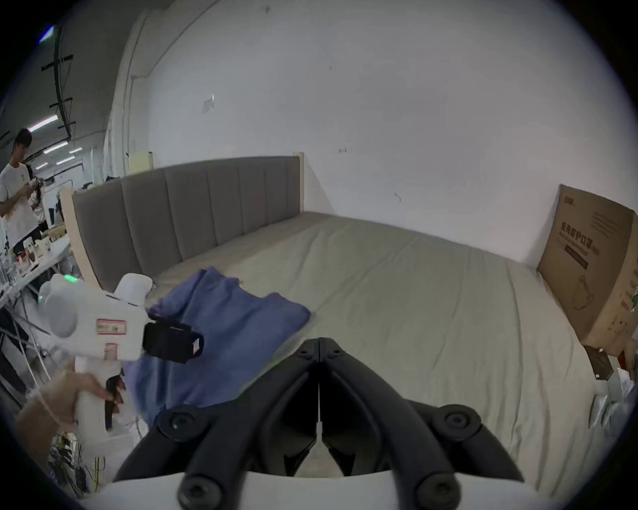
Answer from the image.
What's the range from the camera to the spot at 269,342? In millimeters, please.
Approximately 343 mm
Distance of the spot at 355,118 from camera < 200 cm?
Yes
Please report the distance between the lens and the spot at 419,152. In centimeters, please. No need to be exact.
Approximately 82 cm
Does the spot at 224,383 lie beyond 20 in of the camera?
No
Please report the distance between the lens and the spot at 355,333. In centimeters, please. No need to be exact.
Approximately 37 cm
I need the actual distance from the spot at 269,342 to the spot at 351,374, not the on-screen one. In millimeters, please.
Approximately 315 mm
